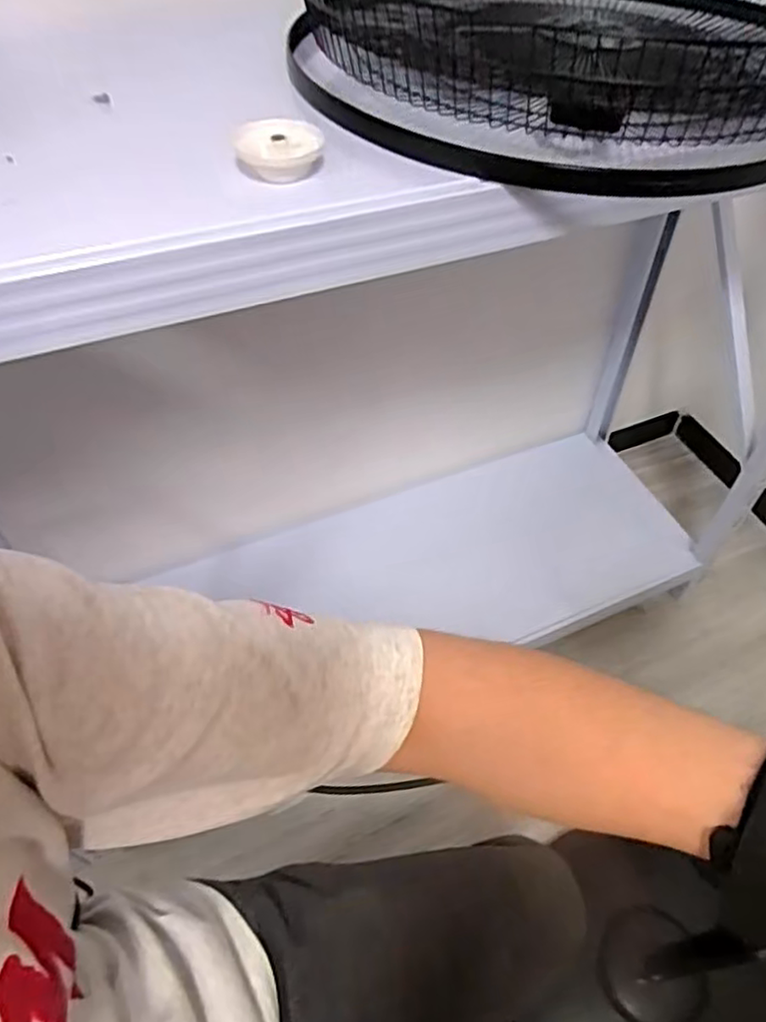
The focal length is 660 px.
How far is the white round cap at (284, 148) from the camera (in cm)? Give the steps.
Endpoints: (234, 152), (324, 152)
Physical size ≈ 6.1 cm
Apparent size = 324 - 234 = 90 px
Depth = focal length × physical size / apparent size = 660 × 6.1 / 90 = 44.7 cm
